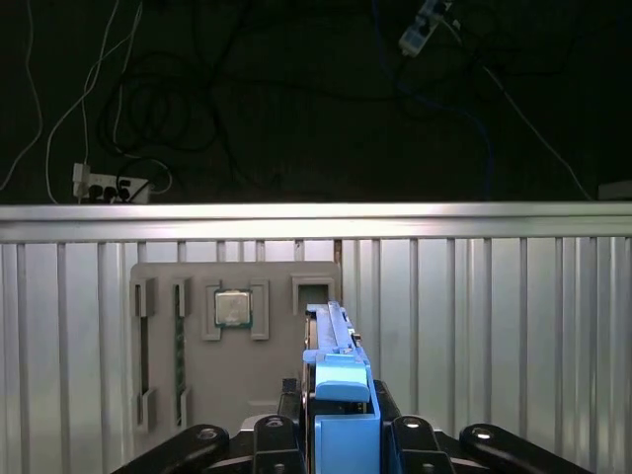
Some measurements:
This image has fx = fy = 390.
Which is farther away in this picture, the ribbed metal table located at [494, 327] or the spot at [155, 89]?
(A) the ribbed metal table located at [494, 327]
(B) the spot at [155, 89]
=> B
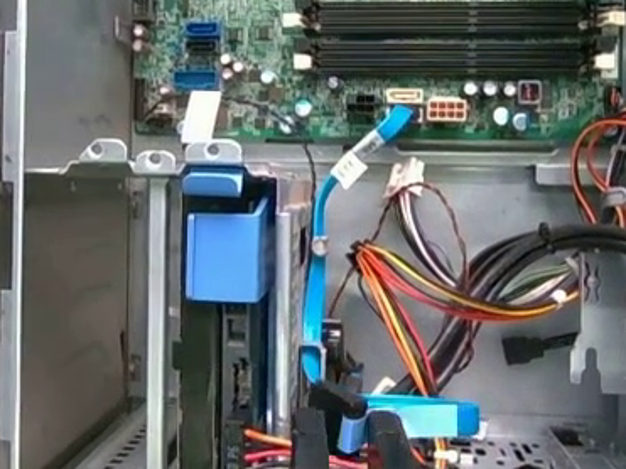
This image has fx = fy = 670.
Which is farther away in this picture, the spot at [324, 150] or the spot at [205, 458]?
(A) the spot at [205, 458]
(B) the spot at [324, 150]
=> B
